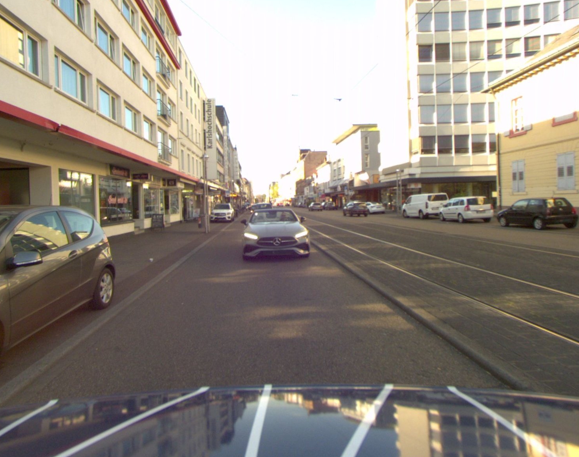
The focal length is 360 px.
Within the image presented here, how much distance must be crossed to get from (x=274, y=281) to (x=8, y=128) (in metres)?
6.47

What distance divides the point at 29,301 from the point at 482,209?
2314cm

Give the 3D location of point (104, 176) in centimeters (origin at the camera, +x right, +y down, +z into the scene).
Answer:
(-782, -221, 1446)

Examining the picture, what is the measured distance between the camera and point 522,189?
2339 cm

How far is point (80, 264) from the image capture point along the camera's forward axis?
14.9ft

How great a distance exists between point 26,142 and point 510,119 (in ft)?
86.8

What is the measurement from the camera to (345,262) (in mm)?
9406

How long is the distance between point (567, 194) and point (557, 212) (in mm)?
5030

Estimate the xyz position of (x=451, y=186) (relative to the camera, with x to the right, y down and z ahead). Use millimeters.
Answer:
(19727, -5263, 44869)

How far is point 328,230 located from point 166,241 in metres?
8.25

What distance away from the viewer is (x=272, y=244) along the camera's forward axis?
9.48 m

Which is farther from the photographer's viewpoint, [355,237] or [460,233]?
[460,233]

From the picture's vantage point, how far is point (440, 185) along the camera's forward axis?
4496 cm

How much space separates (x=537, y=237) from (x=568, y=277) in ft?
29.5

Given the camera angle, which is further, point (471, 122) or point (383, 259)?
point (471, 122)

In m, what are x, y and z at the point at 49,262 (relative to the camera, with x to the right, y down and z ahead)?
(-2.84, 0.39, 4.07)

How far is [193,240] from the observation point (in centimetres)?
1635

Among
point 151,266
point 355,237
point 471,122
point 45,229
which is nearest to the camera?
point 45,229

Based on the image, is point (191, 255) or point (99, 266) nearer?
point (99, 266)

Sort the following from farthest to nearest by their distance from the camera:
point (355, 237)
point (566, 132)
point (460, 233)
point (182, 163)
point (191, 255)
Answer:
point (182, 163) → point (566, 132) → point (460, 233) → point (355, 237) → point (191, 255)

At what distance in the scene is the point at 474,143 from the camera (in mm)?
42882

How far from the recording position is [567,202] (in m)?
20.2

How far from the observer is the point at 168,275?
857 cm
